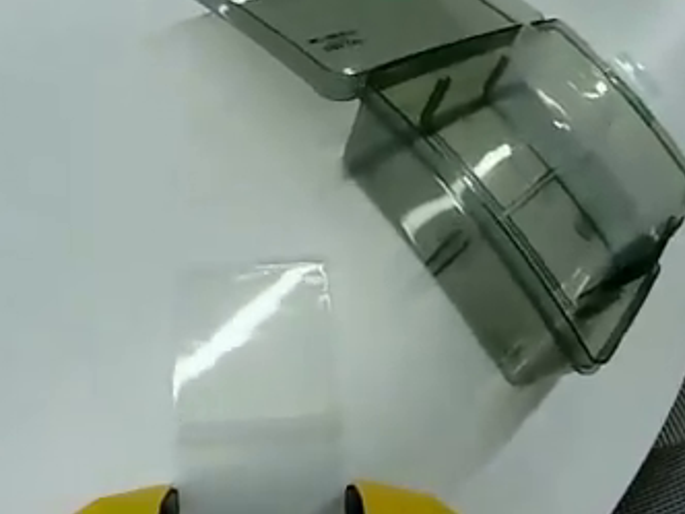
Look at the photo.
### What depth would a depth sensor at the camera report for the spot at pixel (151, 112)? (Unit: m) Round it. Leave out the unit.
0.16

### Range to the spot at pixel (329, 248)? (Unit: m) Round it. Leave out the unit.
0.16

### Which one is deeper in the image, the spot at pixel (211, 73) or the spot at pixel (15, 479)?
spot at pixel (211, 73)

### Check: the spot at pixel (85, 477) nearer than 0.08 meters to camera? Write 1 for yes and 0 for no.
0

